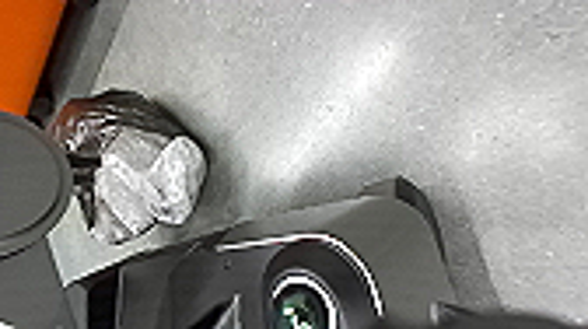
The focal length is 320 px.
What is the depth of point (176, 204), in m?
0.59
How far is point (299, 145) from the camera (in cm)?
56.3
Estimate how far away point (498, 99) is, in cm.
40.1
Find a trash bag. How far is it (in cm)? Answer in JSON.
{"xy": [134, 155], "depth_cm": 58.5}
